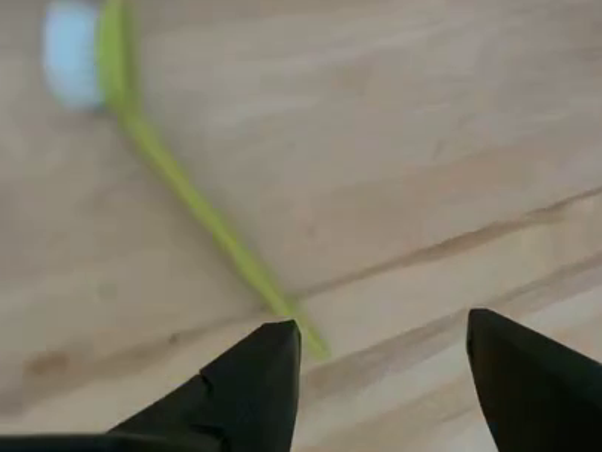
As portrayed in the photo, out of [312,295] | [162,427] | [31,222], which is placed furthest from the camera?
[312,295]

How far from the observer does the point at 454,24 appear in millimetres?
270

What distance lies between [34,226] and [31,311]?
0.125 feet

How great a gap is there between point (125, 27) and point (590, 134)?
289 millimetres

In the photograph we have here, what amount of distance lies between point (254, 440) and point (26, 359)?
19.4 cm

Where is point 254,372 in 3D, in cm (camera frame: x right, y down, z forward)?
(-0.7, 2.3, 7.5)

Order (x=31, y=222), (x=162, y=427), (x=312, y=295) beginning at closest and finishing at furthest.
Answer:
(x=162, y=427) < (x=31, y=222) < (x=312, y=295)

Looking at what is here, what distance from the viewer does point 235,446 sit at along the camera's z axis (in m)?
0.061

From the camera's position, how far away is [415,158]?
27.5 centimetres

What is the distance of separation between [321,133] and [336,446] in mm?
184

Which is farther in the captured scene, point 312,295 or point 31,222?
point 312,295

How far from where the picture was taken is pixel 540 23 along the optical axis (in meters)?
0.287

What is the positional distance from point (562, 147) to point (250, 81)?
0.686 feet

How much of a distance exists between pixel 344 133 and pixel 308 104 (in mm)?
24

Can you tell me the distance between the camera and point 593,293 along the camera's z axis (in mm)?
336

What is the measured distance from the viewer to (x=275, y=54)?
242 mm

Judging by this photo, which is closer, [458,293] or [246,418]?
[246,418]

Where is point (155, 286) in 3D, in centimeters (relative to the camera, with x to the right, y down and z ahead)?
(-7.0, 2.9, 23.7)

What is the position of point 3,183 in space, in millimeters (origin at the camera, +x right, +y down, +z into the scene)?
(-126, -18, 213)

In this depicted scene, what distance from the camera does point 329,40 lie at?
0.819 ft

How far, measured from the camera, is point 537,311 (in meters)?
0.321

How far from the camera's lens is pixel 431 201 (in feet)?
0.924

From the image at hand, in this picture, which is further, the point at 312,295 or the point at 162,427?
the point at 312,295
